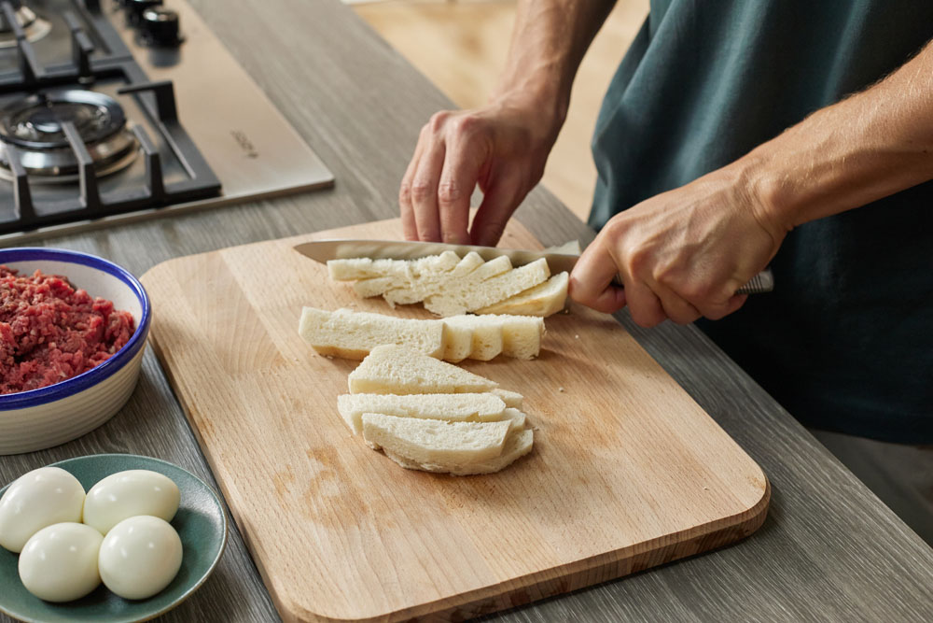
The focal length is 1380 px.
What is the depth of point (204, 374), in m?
0.876
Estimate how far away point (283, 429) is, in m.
0.840
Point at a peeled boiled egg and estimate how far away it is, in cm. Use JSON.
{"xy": [130, 498], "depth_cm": 72.5}
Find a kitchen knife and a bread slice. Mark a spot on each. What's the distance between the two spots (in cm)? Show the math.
Kitchen knife: at (463, 249), depth ≈ 96.0 cm
Bread slice: at (424, 408), depth ≈ 84.0 cm
Difference across the image ≈ 10.4 cm
Depth difference = 96.0 - 84.0 = 12.0 cm
Distance = sqrt(difference across the image^2 + depth difference^2) = sqrt(10.4^2 + 12.0^2) = 15.9 cm
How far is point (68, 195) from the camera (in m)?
1.031
